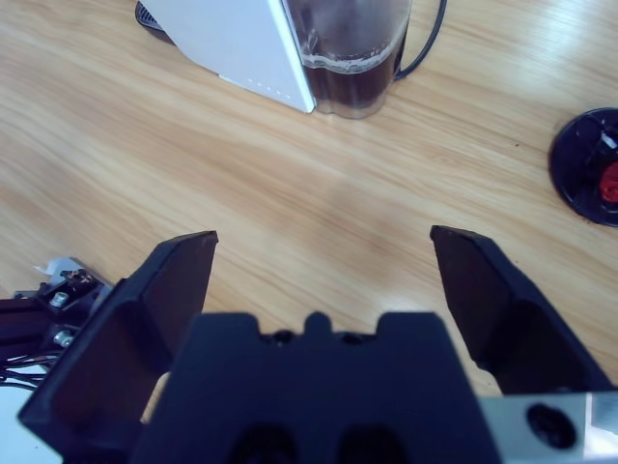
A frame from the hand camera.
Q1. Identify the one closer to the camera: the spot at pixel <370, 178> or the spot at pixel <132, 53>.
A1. Closer: the spot at pixel <370, 178>

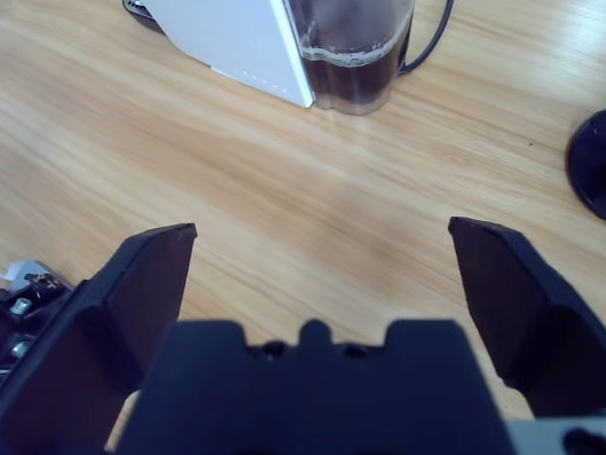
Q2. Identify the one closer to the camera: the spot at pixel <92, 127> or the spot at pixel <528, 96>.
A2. Closer: the spot at pixel <528, 96>

